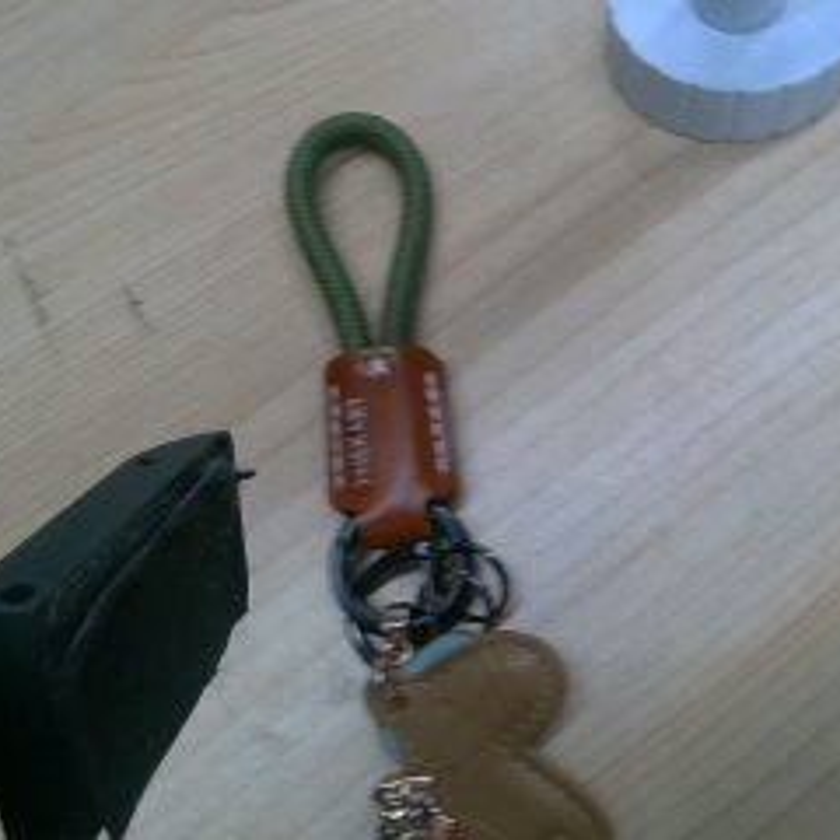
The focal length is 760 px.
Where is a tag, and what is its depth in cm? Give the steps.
Location: (393, 463)
Edge pixels: (386, 347), (396, 543)
Apparent span = sqrt((396 - 386)^2 + (543 - 347)^2) = 196 px
True span ≈ 3.9 cm
Depth = focal length * true span / apparent span = 760 * 3.9 / 196 = 15.1 cm
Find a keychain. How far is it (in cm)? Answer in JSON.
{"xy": [463, 691], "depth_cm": 12.9}
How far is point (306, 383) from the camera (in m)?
0.165
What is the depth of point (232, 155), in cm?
18.8
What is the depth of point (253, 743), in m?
0.142
